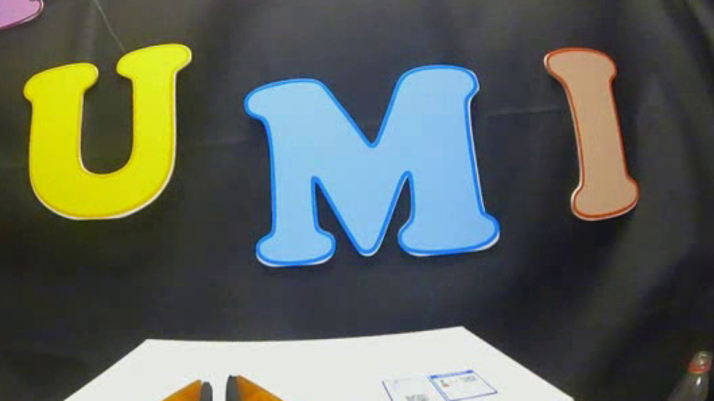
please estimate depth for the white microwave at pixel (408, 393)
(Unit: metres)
0.337m

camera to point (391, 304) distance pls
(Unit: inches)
23.0in

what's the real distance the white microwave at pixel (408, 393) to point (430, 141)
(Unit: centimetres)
38.5cm

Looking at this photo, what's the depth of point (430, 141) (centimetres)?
60.5cm

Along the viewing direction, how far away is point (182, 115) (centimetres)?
60.0cm

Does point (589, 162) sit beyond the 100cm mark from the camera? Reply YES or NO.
NO

